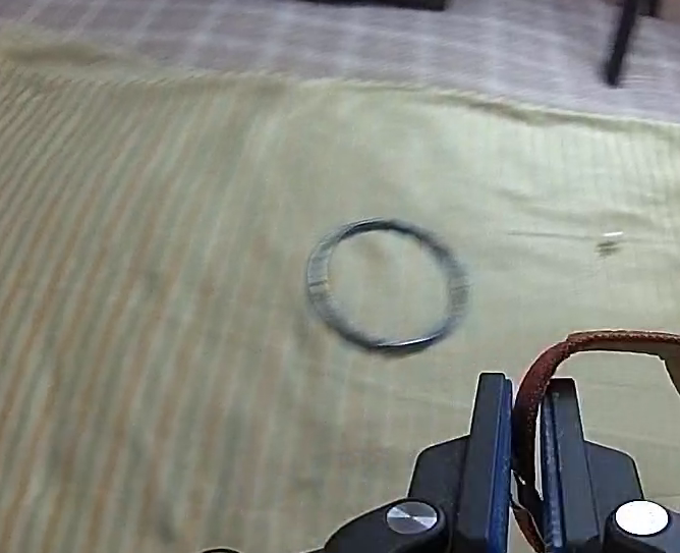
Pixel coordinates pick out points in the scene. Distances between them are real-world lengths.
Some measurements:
[INFO] measured distance the spot at x=349, y=447 to the spot at x=136, y=437: 86 mm.
[INFO] the spot at x=99, y=2 or the spot at x=136, y=437 farther away: The spot at x=99, y=2.
[INFO] depth order the spot at x=49, y=491 vs the spot at x=567, y=420 - farther: The spot at x=49, y=491.
[INFO] the spot at x=66, y=289 depth (from camera): 270 mm.
[INFO] the spot at x=99, y=2 to the spot at x=49, y=491 straight line: 334 mm.
